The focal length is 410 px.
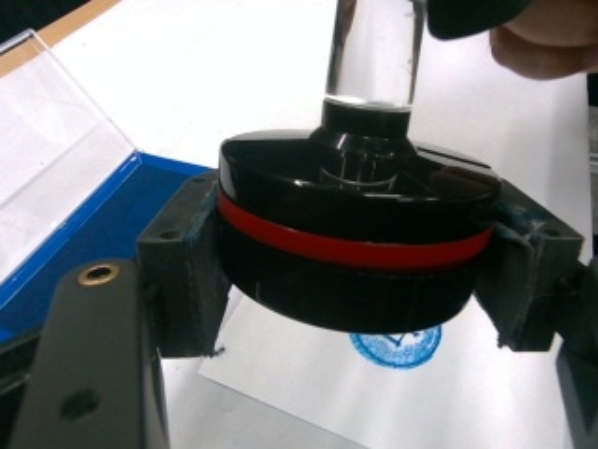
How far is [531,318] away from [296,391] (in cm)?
11.7

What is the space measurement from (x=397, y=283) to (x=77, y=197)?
25.1cm

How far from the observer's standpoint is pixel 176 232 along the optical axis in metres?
0.08

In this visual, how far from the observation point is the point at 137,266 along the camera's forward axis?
0.256 feet

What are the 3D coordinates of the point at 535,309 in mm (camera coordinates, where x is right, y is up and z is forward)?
(49, -18, 80)

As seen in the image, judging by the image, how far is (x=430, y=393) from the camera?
0.17 metres

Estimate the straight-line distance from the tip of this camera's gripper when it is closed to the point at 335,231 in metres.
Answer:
0.03

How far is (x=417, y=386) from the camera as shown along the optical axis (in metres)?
0.17

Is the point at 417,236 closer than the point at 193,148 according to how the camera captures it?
Yes

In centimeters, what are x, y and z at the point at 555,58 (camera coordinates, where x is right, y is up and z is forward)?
(9.1, 5.9, 13.8)

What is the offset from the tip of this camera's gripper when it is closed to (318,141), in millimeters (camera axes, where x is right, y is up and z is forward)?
(-7, 14, -17)

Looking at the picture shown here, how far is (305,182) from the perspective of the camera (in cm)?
7.5

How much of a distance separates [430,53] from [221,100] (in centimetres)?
18.2

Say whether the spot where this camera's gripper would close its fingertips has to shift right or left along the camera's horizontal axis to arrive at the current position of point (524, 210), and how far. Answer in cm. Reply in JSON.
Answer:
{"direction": "right", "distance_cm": 3.9}

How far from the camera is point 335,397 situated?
170mm

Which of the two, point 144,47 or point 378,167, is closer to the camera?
point 378,167

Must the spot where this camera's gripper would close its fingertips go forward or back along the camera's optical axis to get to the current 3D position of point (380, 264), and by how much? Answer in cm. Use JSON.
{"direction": "back", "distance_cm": 2.4}

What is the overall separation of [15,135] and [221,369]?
0.27 metres

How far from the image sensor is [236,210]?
0.09 m

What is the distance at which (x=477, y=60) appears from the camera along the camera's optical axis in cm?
32.6

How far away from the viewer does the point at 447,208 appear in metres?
0.07

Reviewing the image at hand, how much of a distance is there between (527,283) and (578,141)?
0.23 metres

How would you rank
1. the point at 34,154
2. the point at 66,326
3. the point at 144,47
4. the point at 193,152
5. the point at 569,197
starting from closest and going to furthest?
the point at 66,326 → the point at 569,197 → the point at 193,152 → the point at 34,154 → the point at 144,47

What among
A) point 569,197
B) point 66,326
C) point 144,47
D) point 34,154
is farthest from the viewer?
point 144,47

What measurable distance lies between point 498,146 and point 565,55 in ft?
0.42

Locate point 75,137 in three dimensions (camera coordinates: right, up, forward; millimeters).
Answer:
(-170, 66, 319)
